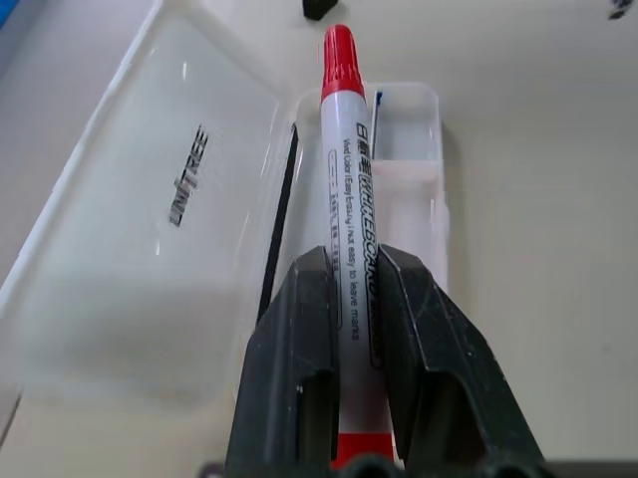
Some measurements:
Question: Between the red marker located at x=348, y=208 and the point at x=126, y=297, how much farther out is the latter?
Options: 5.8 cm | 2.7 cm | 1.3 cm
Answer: 5.8 cm

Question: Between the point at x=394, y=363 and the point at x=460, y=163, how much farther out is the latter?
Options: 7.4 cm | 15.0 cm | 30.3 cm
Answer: 15.0 cm

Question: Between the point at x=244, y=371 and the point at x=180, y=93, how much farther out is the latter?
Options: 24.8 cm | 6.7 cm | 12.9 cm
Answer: 12.9 cm

